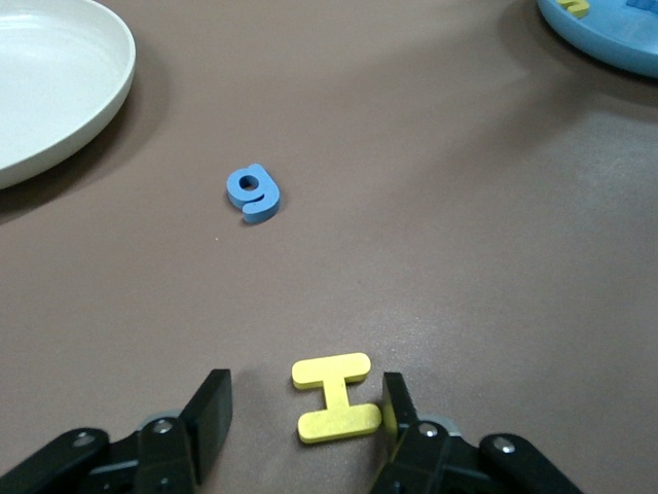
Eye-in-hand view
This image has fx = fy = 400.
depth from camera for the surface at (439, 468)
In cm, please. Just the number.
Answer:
9.5
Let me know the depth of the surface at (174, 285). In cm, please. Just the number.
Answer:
18.4
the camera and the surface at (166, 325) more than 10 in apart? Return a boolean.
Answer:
false
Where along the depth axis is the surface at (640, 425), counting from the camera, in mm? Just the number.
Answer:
158
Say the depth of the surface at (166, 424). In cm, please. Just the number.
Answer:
11.3
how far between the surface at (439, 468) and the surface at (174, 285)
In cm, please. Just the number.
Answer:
13.8
